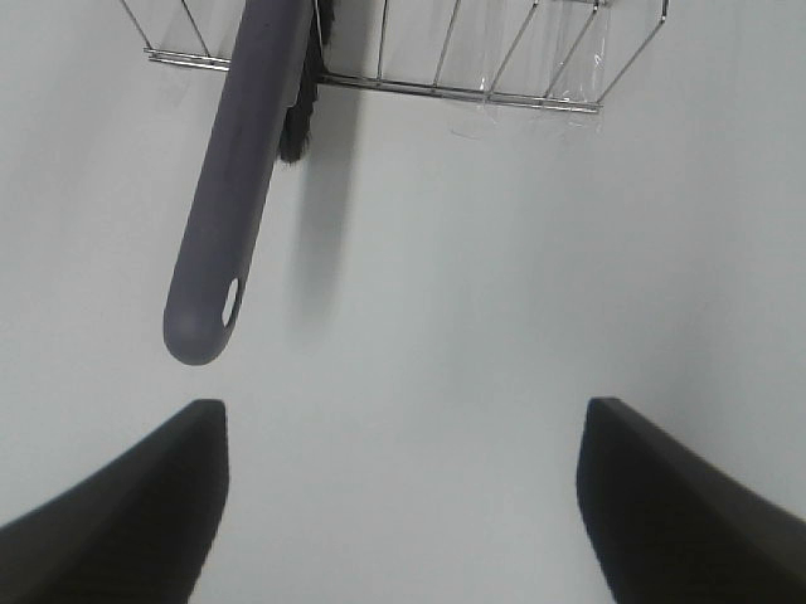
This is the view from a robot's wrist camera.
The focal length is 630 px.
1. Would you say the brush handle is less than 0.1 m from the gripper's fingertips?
No.
